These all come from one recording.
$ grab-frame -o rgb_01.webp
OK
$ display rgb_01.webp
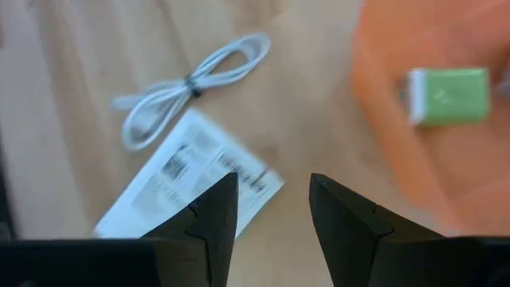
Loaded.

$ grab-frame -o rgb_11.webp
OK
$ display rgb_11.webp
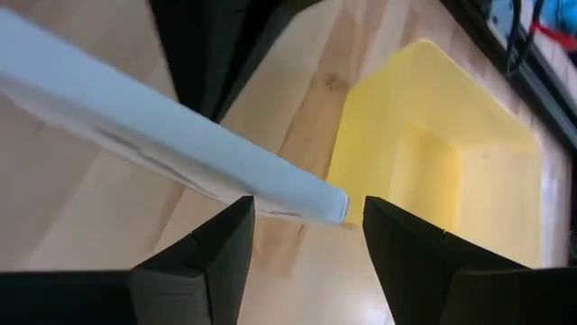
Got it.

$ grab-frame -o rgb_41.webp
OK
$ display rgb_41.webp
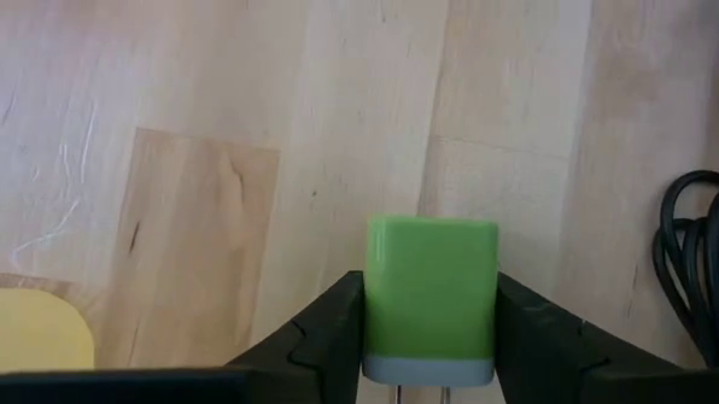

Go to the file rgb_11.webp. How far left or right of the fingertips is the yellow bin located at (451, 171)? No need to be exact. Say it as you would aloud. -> right fifteen centimetres
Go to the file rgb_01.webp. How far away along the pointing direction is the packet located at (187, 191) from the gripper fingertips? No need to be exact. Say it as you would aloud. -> six centimetres
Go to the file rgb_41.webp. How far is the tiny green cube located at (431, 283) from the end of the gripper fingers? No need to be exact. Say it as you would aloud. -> two centimetres
